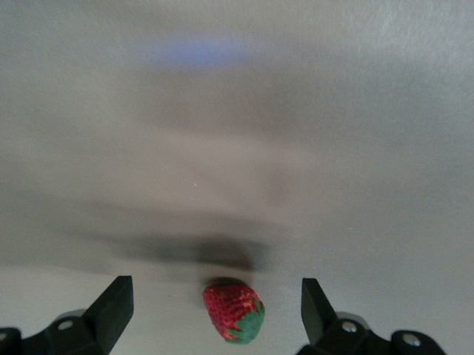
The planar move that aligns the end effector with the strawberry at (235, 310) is 1 centimeter to the right and 1 centimeter down.
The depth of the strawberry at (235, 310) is 16 centimeters.
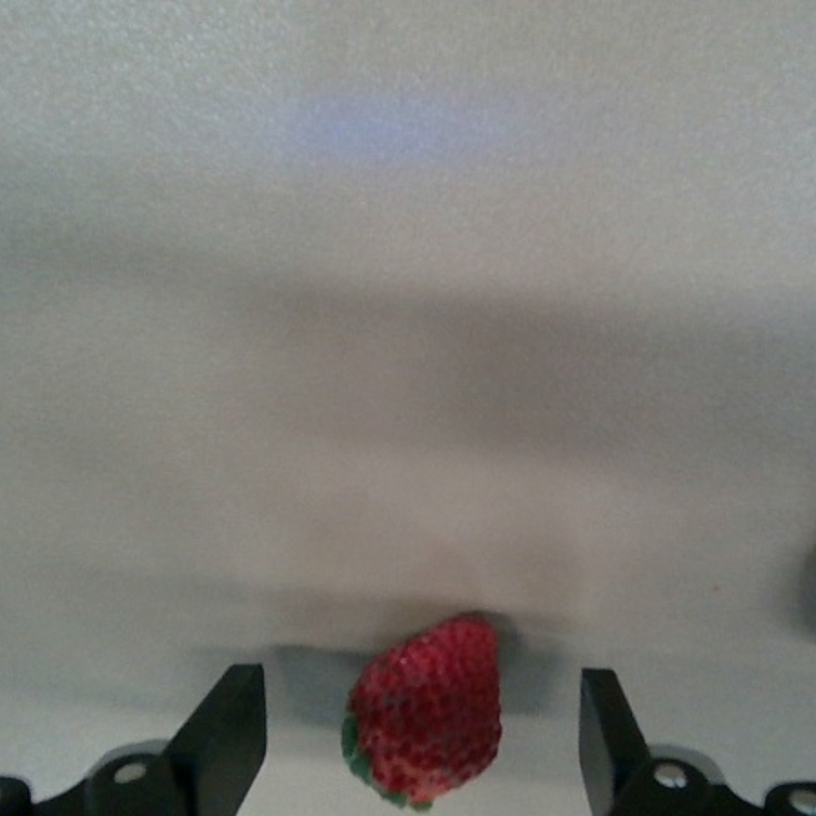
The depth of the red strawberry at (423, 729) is 13 centimeters.
